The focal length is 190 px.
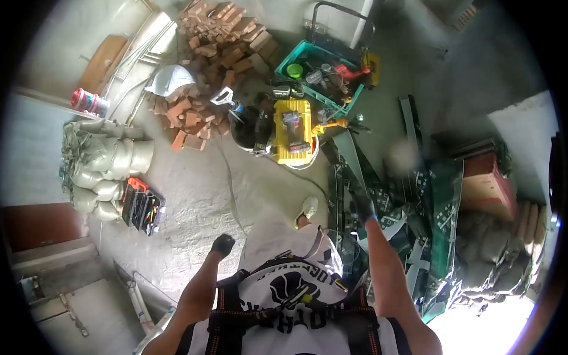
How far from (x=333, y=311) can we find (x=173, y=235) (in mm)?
1792

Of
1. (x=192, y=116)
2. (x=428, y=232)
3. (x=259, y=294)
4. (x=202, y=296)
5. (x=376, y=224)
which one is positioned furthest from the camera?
(x=192, y=116)

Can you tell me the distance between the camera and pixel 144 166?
58.07 inches

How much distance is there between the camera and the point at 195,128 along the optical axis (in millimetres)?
1400

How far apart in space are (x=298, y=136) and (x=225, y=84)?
93.0cm

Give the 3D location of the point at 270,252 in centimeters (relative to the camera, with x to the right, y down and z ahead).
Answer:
(-4.5, 25.3, 59.4)

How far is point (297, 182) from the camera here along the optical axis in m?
1.451

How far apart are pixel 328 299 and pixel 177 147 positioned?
1.737 meters

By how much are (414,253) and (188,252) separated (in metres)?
1.948

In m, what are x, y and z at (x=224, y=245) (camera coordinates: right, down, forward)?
(-0.234, 0.268, 0.664)

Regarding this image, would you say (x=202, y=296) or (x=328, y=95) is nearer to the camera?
(x=202, y=296)

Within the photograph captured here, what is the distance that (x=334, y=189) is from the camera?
1.387 meters

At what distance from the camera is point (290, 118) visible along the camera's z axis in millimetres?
937

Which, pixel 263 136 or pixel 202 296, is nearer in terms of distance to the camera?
pixel 202 296

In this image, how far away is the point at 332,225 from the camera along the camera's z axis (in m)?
1.369

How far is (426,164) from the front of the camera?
1091 mm

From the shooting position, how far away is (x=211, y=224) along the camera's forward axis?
1.515m

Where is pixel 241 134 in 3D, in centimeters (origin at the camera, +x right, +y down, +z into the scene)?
(-29.0, -29.5, 122.1)

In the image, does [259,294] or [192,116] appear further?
[192,116]

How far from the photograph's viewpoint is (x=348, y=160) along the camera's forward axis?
125.6 centimetres

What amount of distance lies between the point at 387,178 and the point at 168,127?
79.97 inches

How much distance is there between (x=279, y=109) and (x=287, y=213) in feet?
2.642

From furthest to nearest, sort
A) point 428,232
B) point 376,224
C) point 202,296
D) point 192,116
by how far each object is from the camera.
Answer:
point 192,116, point 428,232, point 376,224, point 202,296
